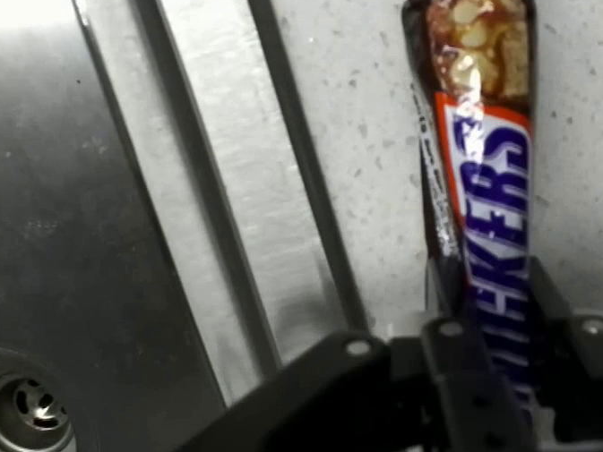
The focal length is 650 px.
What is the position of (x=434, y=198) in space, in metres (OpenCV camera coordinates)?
(0.031, -0.007, 0.152)

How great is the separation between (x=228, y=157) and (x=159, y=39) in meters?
0.038

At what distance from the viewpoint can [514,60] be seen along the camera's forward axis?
13.4 centimetres

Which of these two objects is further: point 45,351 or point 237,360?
point 45,351

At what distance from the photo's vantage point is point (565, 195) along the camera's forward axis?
182mm

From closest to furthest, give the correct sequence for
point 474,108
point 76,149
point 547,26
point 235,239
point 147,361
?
point 474,108
point 547,26
point 235,239
point 76,149
point 147,361

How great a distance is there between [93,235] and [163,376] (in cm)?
8.2

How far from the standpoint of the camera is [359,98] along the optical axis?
0.184 meters

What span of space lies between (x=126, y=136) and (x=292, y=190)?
5.3 centimetres

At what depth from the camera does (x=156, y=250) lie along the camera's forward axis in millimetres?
337

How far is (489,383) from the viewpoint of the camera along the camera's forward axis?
0.323 ft

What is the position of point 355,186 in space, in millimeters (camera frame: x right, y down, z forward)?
(16, -11, 189)

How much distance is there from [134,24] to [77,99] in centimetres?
15.0

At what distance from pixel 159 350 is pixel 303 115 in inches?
8.00

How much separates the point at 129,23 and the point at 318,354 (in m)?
0.118

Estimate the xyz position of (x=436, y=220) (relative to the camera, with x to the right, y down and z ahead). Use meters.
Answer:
(0.032, -0.001, 0.153)

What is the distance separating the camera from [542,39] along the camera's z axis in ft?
0.573

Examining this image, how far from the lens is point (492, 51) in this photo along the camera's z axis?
0.134 m

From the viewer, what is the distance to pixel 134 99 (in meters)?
0.195

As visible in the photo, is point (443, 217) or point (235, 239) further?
point (235, 239)

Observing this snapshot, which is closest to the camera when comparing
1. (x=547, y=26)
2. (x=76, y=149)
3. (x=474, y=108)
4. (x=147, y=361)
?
(x=474, y=108)

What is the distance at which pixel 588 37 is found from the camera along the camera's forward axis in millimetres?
173
